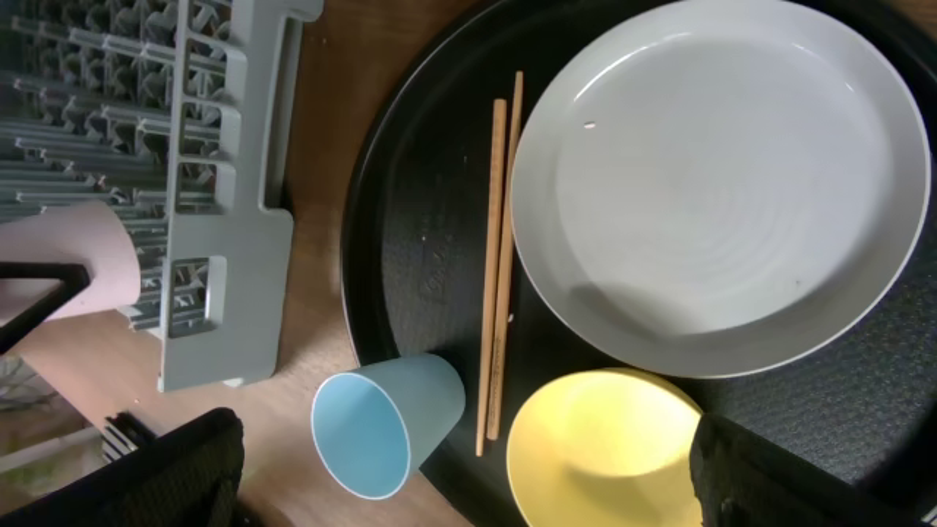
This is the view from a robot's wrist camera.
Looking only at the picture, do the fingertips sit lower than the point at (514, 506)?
no
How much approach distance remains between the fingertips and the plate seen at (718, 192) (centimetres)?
16.8 cm
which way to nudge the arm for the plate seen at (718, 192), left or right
right
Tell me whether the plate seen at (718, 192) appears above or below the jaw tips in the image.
above
